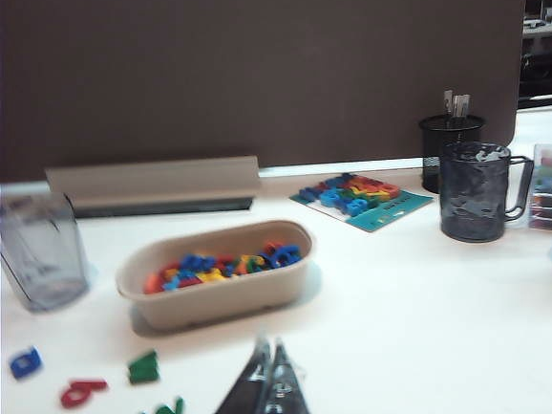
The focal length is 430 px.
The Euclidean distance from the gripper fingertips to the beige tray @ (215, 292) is 30.5 centimeters.
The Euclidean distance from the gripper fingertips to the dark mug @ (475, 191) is 42.6 centimeters.
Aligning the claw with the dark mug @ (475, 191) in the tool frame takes 18.1 centimeters to the right and 17.5 centimeters down.
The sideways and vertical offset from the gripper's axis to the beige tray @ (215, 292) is 8.0 centimeters to the left and 20.2 centimeters down.
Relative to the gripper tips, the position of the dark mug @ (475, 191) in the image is higher.
